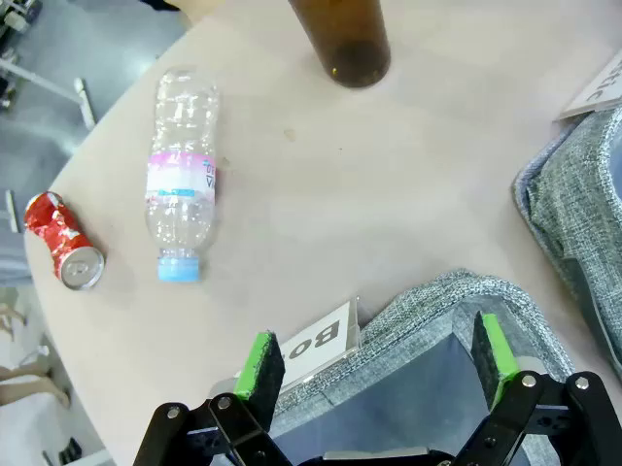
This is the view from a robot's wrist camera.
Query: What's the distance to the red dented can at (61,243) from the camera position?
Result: 29.1 cm
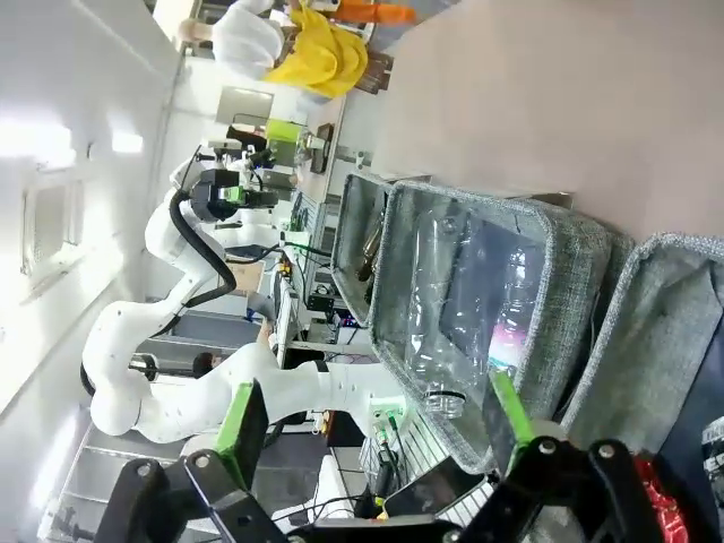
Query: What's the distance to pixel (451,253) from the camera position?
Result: 52.1 cm
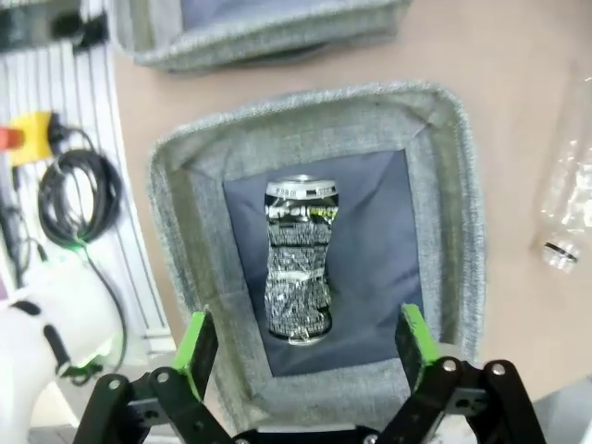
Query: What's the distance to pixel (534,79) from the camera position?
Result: 25.5 cm
